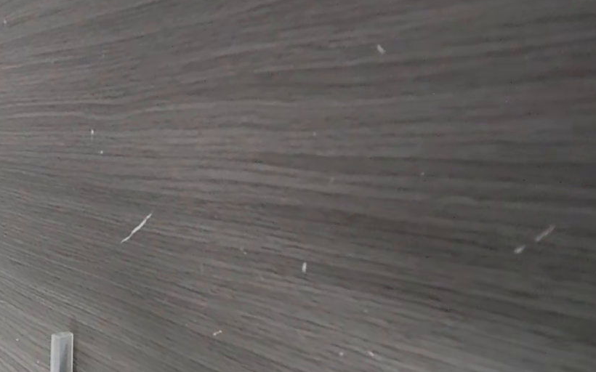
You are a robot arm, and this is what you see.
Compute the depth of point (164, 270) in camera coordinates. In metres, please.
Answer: 0.202 metres
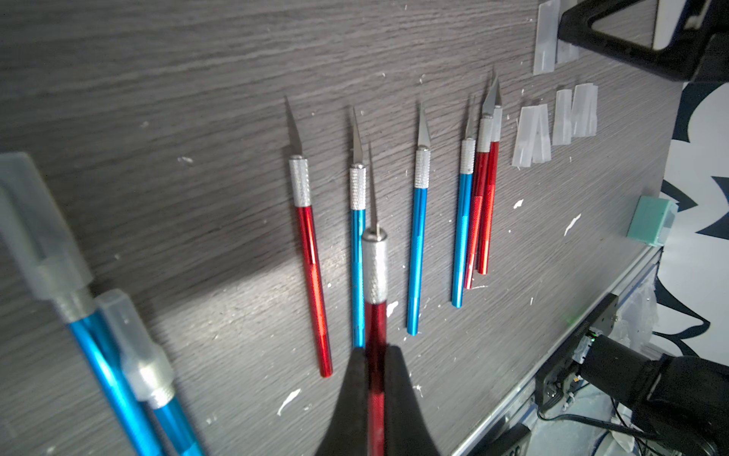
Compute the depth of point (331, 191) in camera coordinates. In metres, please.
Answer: 0.125 metres
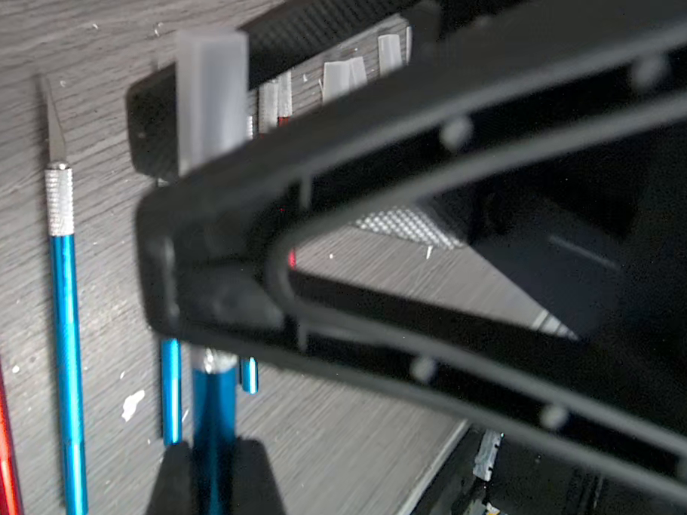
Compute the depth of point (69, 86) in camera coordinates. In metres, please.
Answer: 0.137 metres
